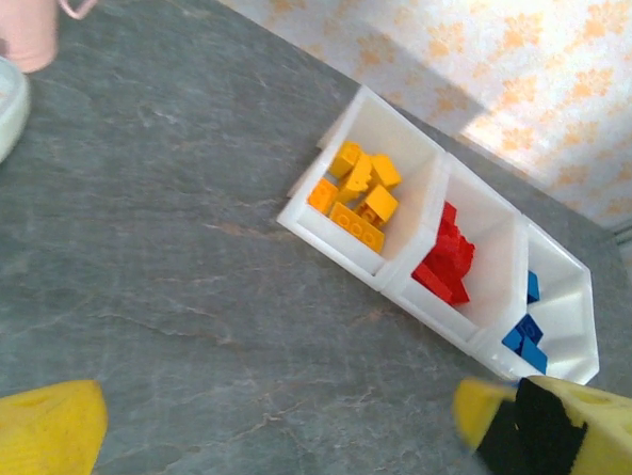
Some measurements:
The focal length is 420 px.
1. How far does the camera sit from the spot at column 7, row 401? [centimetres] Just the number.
7.7
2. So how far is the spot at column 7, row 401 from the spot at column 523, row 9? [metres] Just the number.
0.638
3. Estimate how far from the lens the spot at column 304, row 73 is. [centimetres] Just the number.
54.3
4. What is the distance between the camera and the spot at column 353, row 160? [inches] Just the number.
18.2
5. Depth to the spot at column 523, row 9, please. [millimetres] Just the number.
531
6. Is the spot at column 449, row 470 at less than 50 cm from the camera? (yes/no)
yes
